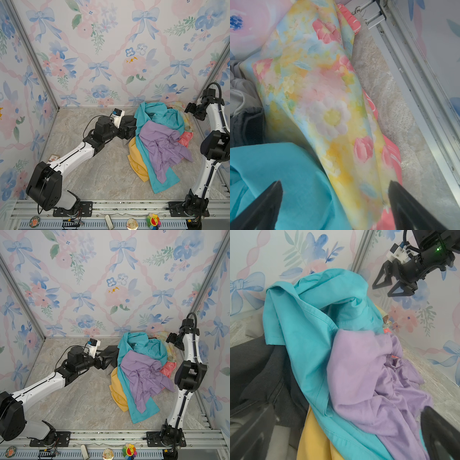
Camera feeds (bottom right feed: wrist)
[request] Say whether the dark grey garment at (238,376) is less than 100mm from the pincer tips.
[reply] No.
